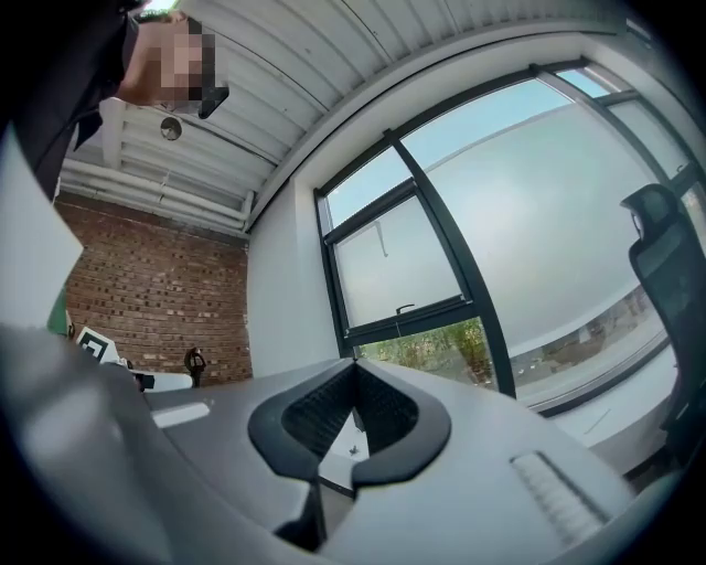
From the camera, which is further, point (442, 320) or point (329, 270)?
point (329, 270)

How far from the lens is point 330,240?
1289 mm

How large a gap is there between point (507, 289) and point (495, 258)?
0.527ft

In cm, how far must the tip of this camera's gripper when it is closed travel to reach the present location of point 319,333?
95.6

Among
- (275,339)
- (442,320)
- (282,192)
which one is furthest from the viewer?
(282,192)

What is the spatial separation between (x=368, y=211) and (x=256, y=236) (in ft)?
4.657

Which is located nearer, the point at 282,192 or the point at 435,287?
the point at 435,287

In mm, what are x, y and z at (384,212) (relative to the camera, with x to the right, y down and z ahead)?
(186, -447, 1094)

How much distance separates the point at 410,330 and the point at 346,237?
0.841 m

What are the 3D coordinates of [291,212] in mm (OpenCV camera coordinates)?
(-543, -534, 1263)

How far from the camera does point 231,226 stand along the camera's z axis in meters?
1.576

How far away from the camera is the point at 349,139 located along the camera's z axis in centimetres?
115.4

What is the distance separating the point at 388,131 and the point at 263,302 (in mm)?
1826

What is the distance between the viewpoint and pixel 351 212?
1.359 m

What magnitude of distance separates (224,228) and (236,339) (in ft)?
4.134

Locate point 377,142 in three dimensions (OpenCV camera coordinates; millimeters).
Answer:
(178, -1179, 1216)

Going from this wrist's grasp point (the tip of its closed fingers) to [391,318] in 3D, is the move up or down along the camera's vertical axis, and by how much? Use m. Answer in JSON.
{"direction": "down", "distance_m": 0.182}

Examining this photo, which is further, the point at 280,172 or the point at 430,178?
the point at 280,172

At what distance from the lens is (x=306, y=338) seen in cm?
92.7

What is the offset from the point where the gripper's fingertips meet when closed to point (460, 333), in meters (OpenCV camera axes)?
(0.548, 0.246, 0.657)

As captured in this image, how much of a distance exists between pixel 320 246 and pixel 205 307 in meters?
1.309

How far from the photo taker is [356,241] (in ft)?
4.058

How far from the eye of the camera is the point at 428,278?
2.910 feet

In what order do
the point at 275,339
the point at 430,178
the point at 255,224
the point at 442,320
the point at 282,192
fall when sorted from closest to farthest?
the point at 442,320 < the point at 430,178 < the point at 275,339 < the point at 282,192 < the point at 255,224

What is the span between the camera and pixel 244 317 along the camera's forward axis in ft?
5.089

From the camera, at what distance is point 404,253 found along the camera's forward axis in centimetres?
99.7

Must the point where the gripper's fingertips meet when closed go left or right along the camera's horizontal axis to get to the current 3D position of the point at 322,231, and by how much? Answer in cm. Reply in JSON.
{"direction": "left", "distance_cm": 29.1}
